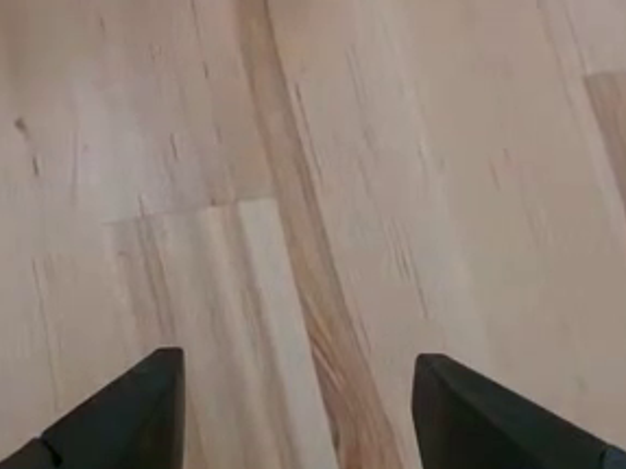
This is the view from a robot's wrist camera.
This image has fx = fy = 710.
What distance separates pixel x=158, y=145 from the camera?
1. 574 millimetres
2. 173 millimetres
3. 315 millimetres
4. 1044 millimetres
2
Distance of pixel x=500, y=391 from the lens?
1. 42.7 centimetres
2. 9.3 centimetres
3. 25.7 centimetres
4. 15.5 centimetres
2
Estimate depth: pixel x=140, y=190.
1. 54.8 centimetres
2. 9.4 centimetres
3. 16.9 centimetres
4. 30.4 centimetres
3
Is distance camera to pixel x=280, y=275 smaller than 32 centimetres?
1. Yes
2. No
1
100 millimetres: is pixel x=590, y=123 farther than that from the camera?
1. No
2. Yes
2
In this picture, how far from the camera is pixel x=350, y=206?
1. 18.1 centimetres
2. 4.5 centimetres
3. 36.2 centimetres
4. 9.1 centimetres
1
